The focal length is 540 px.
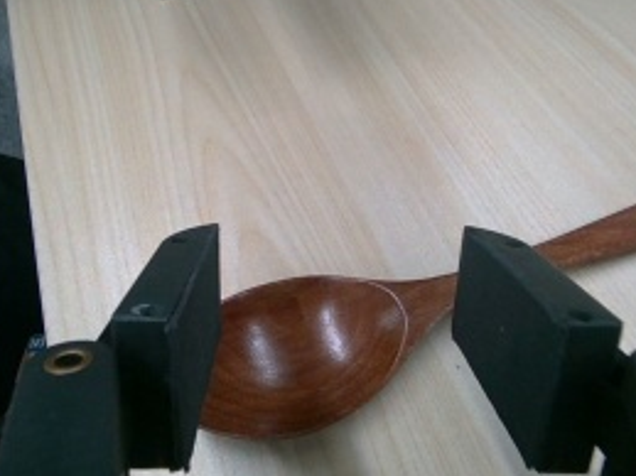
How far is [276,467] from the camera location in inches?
5.42

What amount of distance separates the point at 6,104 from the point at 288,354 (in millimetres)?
1174

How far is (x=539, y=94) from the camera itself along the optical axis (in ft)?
0.647

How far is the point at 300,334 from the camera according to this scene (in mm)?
144

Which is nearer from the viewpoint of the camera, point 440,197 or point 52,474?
point 52,474

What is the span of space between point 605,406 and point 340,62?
0.167m

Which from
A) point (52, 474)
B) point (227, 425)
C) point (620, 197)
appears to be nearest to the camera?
point (52, 474)

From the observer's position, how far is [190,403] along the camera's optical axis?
0.079 metres

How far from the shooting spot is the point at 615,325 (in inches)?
2.84

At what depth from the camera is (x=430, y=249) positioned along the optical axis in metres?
0.167

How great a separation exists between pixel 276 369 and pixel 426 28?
15.4cm

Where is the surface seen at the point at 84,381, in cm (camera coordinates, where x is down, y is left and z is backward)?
(1.7, 2.8, -6.2)

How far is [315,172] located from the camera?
184 millimetres

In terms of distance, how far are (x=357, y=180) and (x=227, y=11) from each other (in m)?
0.109

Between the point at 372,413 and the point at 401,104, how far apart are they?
11.1 centimetres

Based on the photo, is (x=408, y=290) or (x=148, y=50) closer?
(x=408, y=290)

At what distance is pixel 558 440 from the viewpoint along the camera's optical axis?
0.078 m

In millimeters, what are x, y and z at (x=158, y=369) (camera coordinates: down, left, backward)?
(18, 21, -71)

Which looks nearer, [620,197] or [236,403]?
[236,403]

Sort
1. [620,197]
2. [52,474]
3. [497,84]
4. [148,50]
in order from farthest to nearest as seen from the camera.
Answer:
[148,50] → [497,84] → [620,197] → [52,474]

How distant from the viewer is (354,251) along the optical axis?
168mm

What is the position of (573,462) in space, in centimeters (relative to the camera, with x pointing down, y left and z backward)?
(3.2, -3.6, -7.9)

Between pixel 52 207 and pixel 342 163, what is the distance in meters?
0.103
